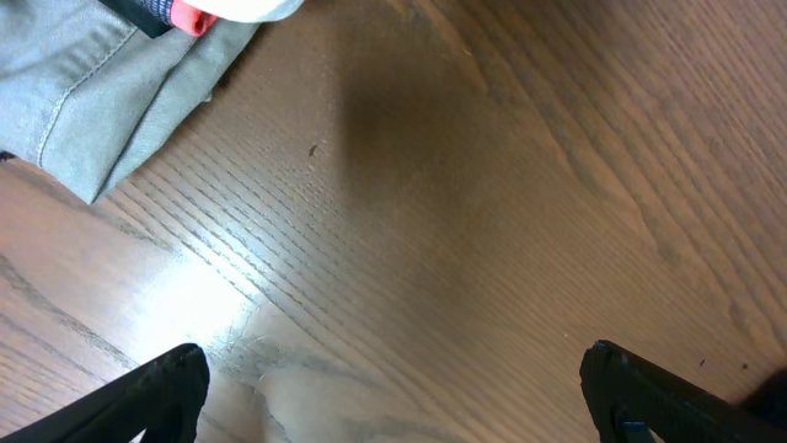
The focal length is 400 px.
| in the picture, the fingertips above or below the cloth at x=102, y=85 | below |
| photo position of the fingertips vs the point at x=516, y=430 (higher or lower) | higher |
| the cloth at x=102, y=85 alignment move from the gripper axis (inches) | left 4.7 / up 2.0 |
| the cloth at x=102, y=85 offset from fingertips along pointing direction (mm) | 97 |
